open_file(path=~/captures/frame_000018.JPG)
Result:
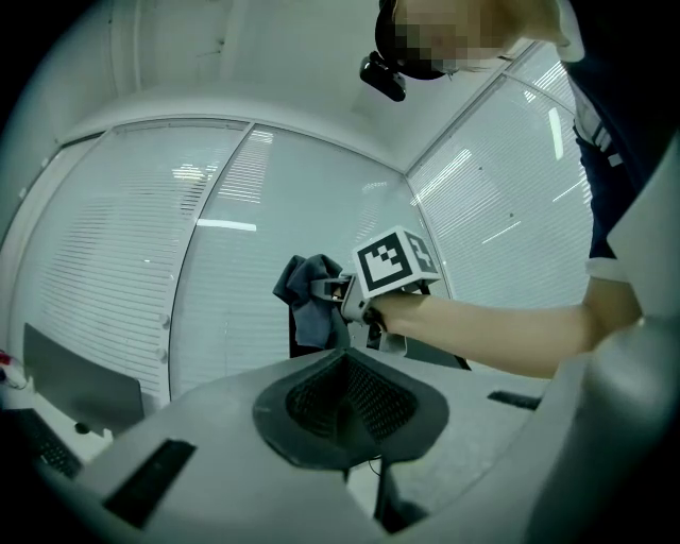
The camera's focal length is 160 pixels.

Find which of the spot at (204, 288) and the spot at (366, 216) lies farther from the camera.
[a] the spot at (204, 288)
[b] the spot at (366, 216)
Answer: b
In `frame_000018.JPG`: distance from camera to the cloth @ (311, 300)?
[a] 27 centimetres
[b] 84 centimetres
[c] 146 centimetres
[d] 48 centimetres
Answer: a
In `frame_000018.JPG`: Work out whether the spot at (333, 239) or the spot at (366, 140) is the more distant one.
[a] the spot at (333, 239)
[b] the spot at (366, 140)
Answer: b
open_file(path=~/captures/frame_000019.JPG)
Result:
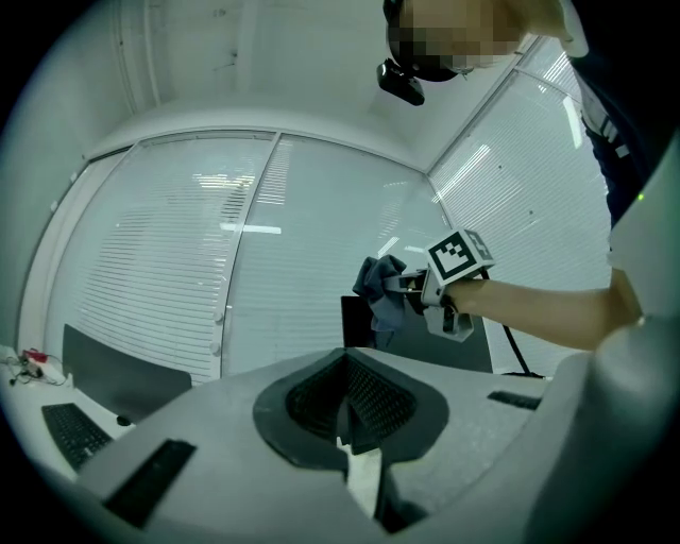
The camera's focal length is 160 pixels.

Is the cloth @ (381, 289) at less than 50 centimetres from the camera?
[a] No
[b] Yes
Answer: b
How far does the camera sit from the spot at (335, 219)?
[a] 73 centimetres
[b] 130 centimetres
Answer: a
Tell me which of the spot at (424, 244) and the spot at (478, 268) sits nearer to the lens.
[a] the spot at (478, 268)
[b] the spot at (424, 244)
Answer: a
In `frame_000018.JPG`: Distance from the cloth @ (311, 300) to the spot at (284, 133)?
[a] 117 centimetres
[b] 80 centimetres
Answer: a
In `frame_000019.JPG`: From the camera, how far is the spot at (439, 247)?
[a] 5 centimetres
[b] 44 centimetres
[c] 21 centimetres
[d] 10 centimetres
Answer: c
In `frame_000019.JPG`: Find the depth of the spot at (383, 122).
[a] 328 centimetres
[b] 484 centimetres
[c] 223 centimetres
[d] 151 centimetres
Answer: d
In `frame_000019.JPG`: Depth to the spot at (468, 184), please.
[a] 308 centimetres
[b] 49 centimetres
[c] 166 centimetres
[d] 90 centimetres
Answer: d
